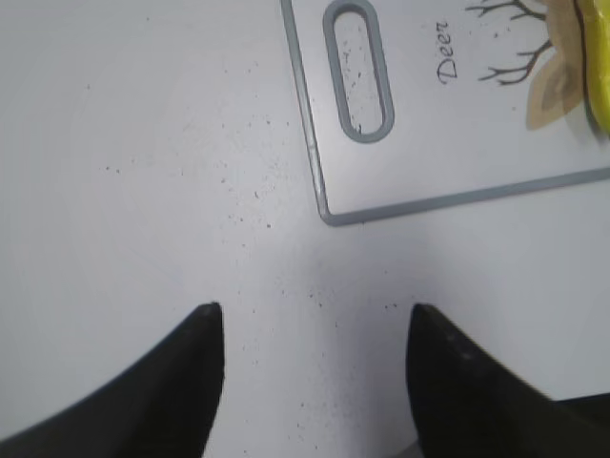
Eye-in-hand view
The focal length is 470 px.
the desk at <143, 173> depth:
0.371 m
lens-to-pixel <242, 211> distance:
0.364 m
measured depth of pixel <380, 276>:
0.355 m
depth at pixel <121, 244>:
0.373 m
